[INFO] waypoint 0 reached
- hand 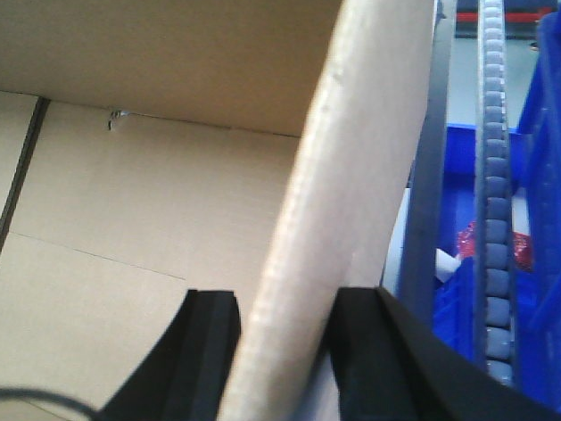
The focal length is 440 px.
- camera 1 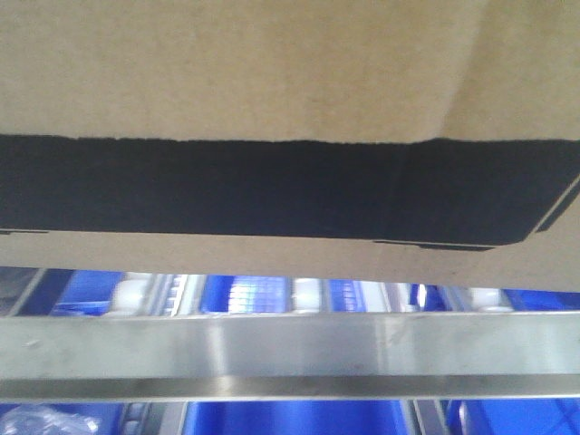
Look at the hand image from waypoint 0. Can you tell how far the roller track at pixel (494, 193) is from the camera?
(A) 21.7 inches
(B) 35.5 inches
(A) 21.7 inches

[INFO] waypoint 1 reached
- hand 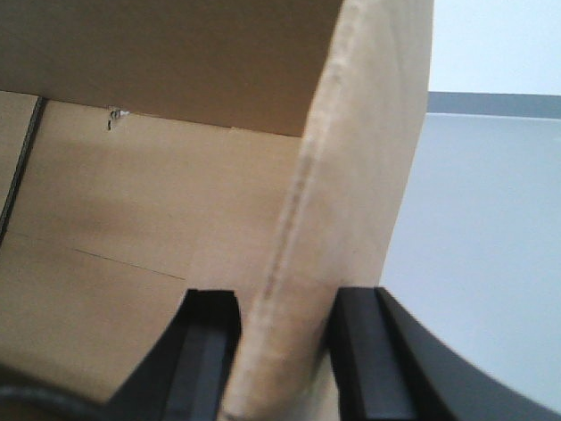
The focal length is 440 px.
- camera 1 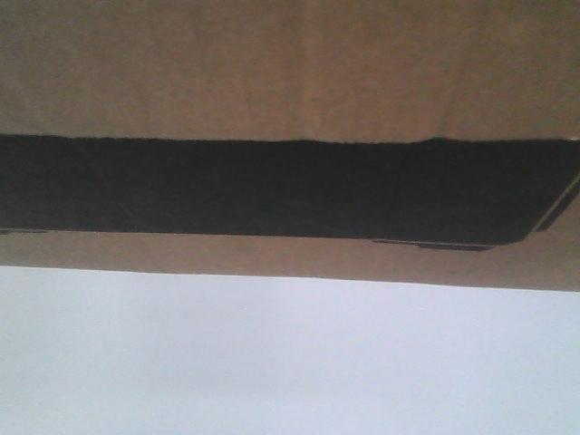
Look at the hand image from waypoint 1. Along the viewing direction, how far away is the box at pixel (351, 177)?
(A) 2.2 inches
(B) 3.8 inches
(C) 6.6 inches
(B) 3.8 inches

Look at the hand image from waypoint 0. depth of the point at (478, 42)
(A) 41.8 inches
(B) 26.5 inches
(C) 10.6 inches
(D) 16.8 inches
(B) 26.5 inches

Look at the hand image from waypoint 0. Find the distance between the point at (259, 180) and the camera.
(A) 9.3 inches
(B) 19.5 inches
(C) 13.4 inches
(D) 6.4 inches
(C) 13.4 inches

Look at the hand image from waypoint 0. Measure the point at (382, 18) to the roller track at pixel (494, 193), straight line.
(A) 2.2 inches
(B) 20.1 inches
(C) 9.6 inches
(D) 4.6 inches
(B) 20.1 inches

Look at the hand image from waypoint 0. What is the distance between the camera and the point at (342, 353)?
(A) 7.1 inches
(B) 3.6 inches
(B) 3.6 inches

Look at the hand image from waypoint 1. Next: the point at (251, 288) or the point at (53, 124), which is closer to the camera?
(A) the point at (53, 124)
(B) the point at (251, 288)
(B) the point at (251, 288)

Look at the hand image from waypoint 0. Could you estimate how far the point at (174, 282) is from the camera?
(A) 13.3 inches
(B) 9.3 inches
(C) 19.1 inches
(A) 13.3 inches

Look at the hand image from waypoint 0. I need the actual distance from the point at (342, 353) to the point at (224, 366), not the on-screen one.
1.0 inches.

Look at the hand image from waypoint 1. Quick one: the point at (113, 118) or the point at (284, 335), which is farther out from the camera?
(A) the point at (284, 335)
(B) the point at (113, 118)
(B) the point at (113, 118)

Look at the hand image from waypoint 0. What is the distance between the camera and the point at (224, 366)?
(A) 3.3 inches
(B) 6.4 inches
(A) 3.3 inches

